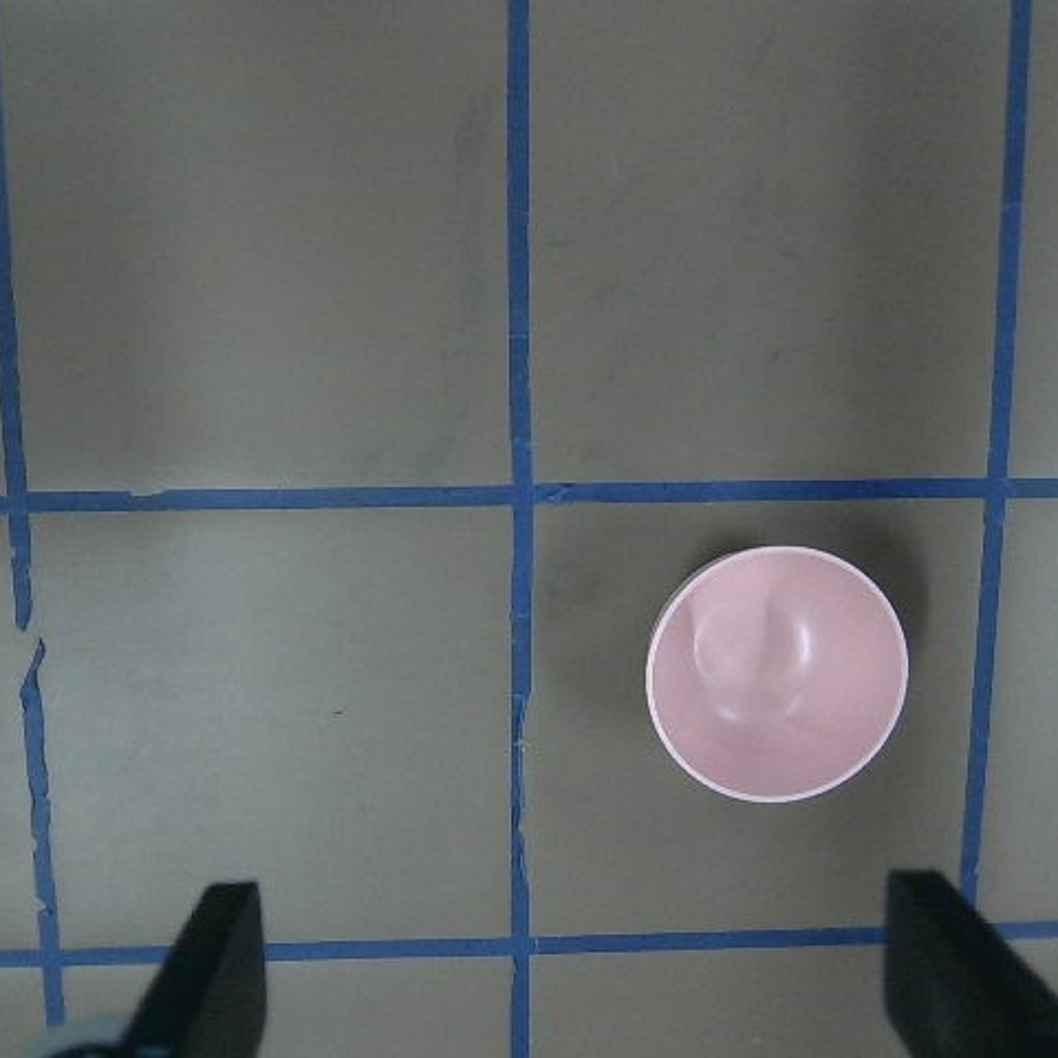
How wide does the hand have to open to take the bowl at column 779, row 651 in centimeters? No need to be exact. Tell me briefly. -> About 12 centimeters across.
